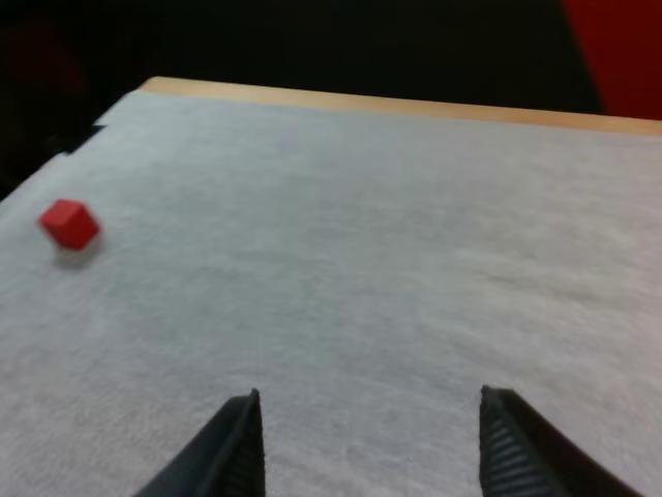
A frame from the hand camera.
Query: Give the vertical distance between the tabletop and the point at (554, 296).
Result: 0.0 cm
